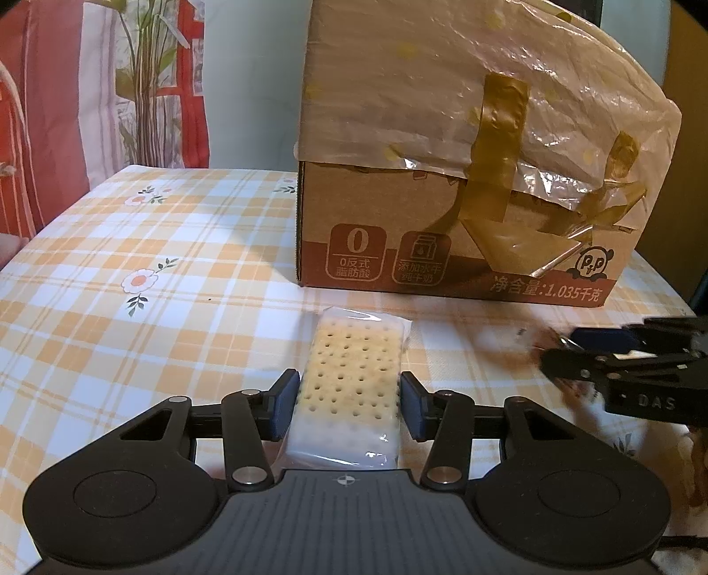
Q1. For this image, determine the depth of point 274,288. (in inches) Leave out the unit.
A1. 9.0

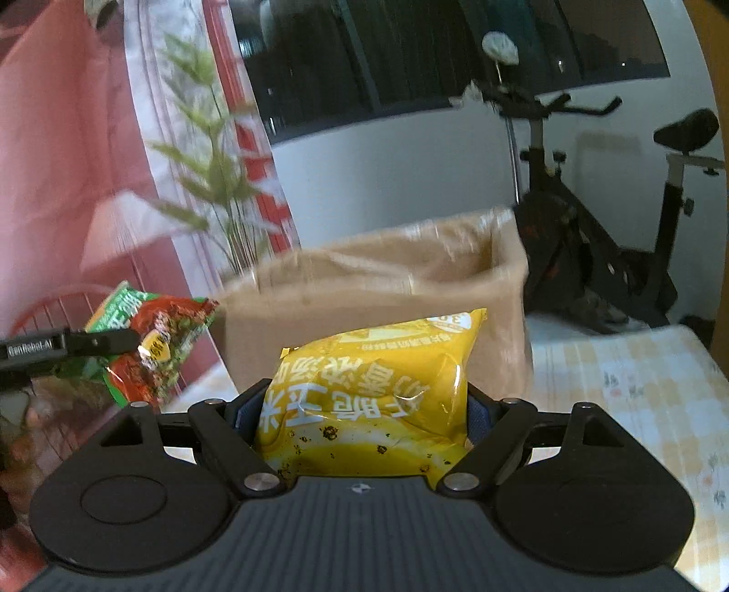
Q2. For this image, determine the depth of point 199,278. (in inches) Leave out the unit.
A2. 28.2

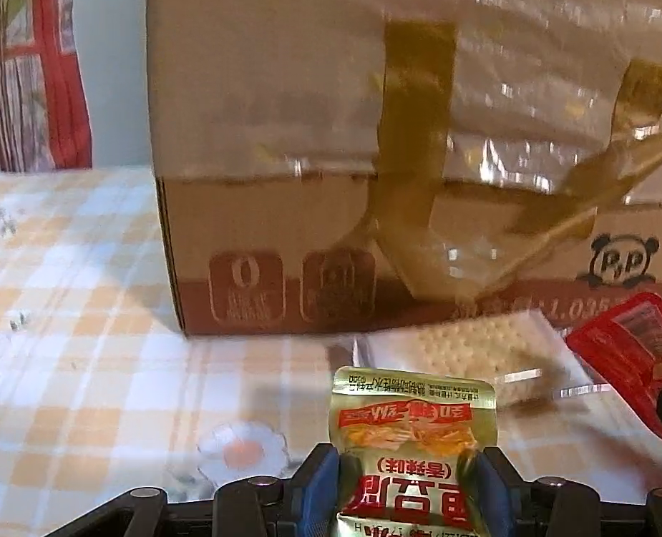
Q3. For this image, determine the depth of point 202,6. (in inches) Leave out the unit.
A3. 7.5

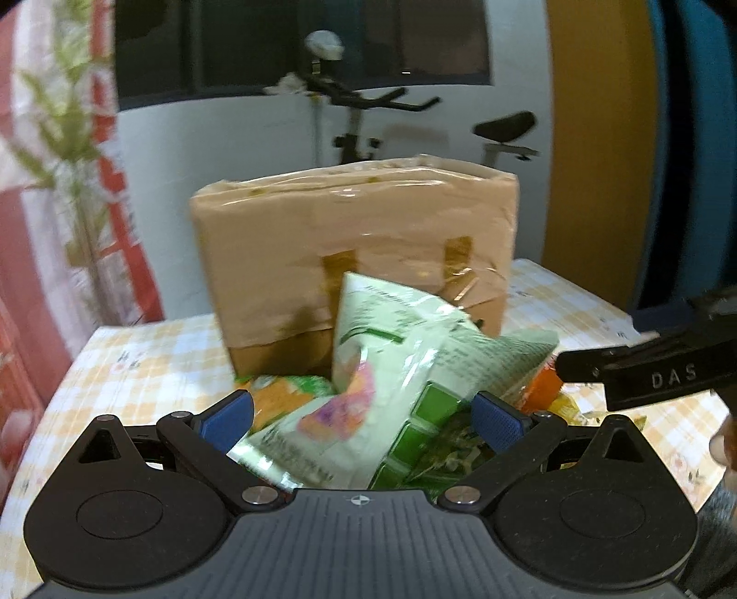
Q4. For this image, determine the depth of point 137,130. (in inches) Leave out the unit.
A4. 34.1

